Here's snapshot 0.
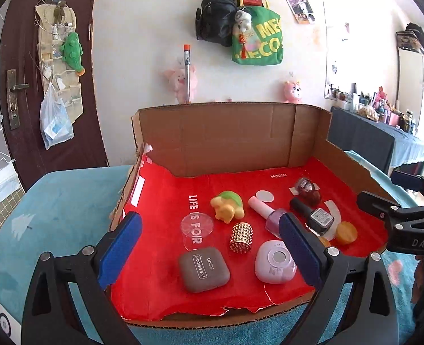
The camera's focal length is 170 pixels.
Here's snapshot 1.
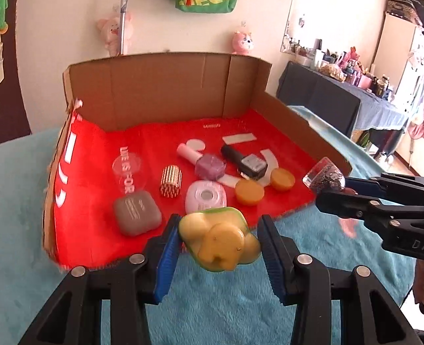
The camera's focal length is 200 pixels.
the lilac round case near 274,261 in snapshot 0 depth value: 15 cm
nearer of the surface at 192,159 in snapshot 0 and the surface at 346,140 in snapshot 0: the surface at 192,159 in snapshot 0
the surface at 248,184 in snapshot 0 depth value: 31 cm
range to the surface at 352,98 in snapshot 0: 97 cm
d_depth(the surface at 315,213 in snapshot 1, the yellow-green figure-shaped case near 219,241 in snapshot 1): 16 cm
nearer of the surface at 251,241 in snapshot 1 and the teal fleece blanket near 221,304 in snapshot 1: the surface at 251,241 in snapshot 1
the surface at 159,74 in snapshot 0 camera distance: 96 cm
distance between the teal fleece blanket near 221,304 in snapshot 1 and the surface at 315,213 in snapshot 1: 18 cm
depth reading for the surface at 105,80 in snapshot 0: 93 cm
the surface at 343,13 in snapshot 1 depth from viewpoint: 106 cm
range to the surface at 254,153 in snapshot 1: 34 cm
